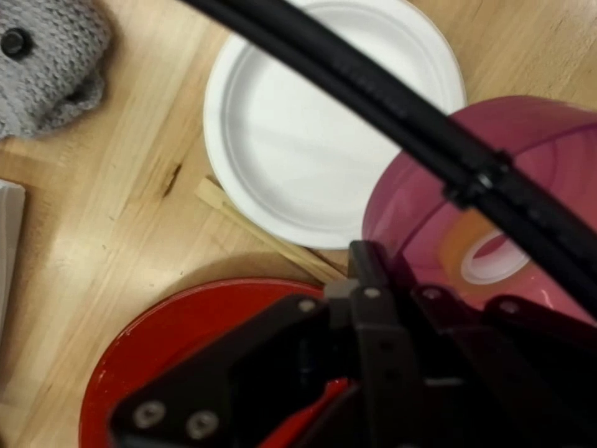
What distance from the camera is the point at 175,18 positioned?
29.3cm

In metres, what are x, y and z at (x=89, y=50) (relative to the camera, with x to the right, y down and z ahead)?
(-0.126, -0.105, 0.274)

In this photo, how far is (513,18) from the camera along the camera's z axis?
281 millimetres

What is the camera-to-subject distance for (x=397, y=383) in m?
0.09

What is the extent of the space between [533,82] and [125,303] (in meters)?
0.31

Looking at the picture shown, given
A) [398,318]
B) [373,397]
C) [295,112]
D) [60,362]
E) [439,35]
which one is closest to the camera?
[373,397]

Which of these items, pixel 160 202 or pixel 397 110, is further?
pixel 160 202

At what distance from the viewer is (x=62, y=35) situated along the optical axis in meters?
0.27

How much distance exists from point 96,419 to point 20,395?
0.08m

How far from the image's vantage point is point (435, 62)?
264 millimetres

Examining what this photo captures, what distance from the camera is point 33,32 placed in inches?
10.65

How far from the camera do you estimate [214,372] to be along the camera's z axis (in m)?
0.09

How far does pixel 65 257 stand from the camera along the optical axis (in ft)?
1.06

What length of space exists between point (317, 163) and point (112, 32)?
0.520ft

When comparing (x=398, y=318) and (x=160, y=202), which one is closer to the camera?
(x=398, y=318)

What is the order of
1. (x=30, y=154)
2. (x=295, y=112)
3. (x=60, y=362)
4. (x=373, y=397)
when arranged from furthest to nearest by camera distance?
(x=60, y=362)
(x=30, y=154)
(x=295, y=112)
(x=373, y=397)

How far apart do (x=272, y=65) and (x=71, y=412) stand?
11.55 inches

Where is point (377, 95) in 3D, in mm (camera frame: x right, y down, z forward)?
(14, -23, 81)

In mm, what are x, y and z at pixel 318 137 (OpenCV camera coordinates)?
(13, -55, 289)

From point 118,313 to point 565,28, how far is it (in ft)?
1.15

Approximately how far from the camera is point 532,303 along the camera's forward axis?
12.1 cm

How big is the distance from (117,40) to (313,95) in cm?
13.3

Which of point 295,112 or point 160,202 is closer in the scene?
point 295,112
